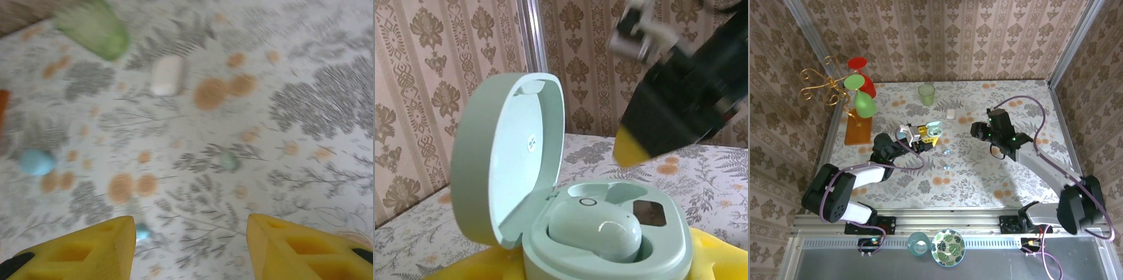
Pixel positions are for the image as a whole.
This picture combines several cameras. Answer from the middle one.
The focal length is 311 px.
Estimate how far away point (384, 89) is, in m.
0.508
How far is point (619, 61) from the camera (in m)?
0.762
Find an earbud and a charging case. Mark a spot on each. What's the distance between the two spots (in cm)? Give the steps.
Earbud: at (598, 232), depth ~ 6.4 cm
Charging case: at (609, 270), depth ~ 5.7 cm
Gap across the image ~ 0.5 cm
Depth gap = 6.4 - 5.7 = 0.7 cm
Total distance = sqrt(gap across the image**2 + depth gap**2) = sqrt(0.5**2 + 0.7**2) = 0.9 cm
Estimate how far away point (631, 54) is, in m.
0.266
